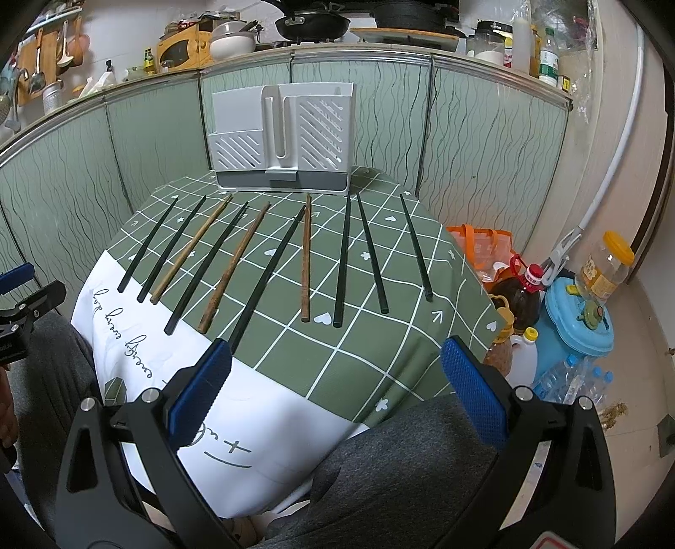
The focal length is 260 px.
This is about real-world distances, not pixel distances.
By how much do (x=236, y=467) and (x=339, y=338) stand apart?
0.457ft

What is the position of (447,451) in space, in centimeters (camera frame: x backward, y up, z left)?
(-12.3, -11.4, -7.1)

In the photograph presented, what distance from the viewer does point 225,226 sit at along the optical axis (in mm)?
342

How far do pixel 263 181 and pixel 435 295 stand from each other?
32.7 centimetres

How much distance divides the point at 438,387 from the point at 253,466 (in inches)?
7.77

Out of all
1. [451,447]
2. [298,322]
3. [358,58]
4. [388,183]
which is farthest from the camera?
[358,58]

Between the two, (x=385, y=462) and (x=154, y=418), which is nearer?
(x=154, y=418)

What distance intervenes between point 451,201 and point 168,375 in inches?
33.25

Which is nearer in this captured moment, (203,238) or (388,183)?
(203,238)

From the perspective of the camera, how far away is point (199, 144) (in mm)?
939

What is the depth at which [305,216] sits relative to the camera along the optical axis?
352 mm

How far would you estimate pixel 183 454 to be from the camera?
0.435ft

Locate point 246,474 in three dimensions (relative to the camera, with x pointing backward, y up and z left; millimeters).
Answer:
(-141, -153, 67)

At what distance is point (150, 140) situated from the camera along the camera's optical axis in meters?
0.691

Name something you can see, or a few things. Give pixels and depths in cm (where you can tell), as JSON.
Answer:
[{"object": "blue container", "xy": [578, 321]}, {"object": "orange bag", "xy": [481, 249], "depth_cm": 68.1}, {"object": "oil bottle", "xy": [519, 296], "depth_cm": 50.0}, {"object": "grey-white slotted utensil holder", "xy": [283, 139], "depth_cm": 36.5}]

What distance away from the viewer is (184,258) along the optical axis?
28.6 centimetres

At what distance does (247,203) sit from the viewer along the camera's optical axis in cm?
38.2

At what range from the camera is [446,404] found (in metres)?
0.162
